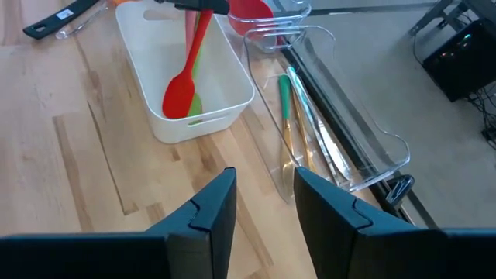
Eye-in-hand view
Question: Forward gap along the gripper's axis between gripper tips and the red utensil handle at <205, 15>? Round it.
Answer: 25 centimeters.

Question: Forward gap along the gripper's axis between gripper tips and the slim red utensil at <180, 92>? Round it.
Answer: 25 centimeters.

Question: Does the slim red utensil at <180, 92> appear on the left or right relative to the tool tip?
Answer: Left.

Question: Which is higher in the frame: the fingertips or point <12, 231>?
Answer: The fingertips.

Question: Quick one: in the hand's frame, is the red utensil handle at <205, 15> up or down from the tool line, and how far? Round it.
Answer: Up 9 centimeters.

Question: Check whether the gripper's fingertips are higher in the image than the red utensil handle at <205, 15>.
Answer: No.

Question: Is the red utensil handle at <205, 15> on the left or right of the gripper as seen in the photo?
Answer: Left.

